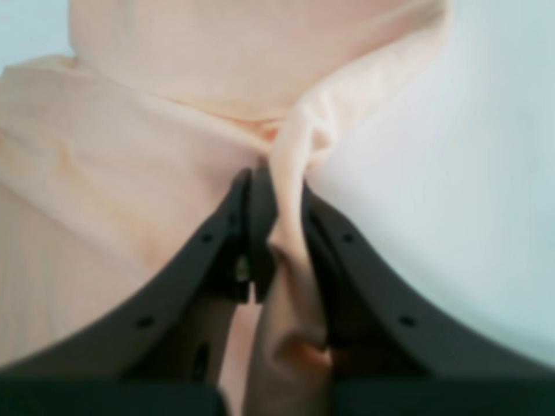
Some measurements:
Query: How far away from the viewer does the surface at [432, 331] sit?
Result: around 0.055 meters
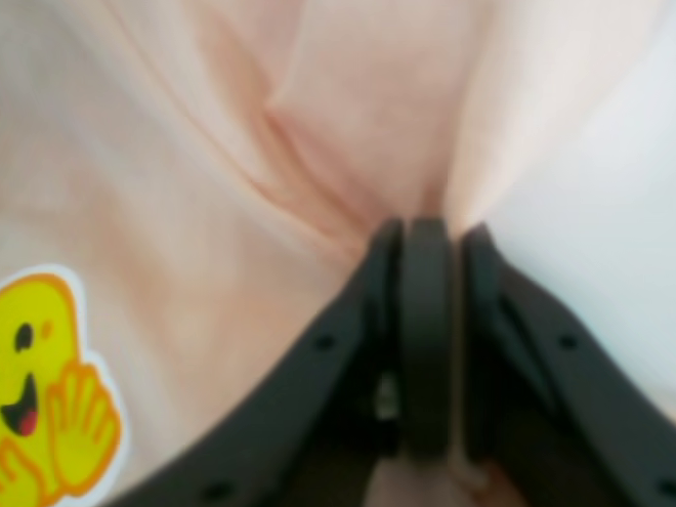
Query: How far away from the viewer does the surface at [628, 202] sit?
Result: around 0.098 meters
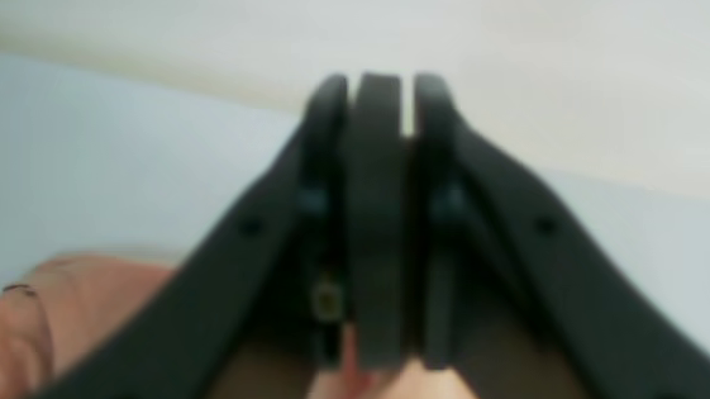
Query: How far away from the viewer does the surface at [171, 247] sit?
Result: around 0.509 meters
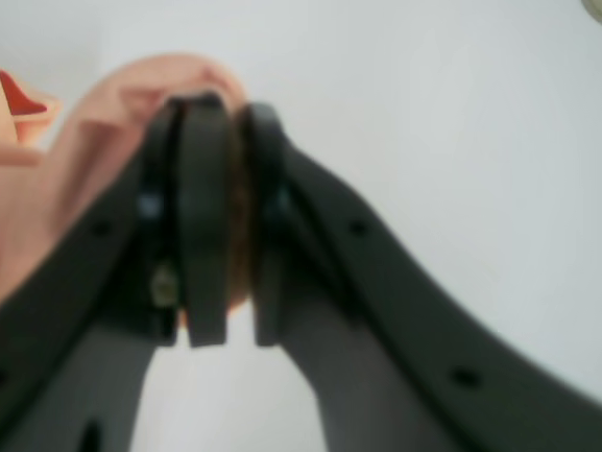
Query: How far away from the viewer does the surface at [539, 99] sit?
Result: around 0.412 meters
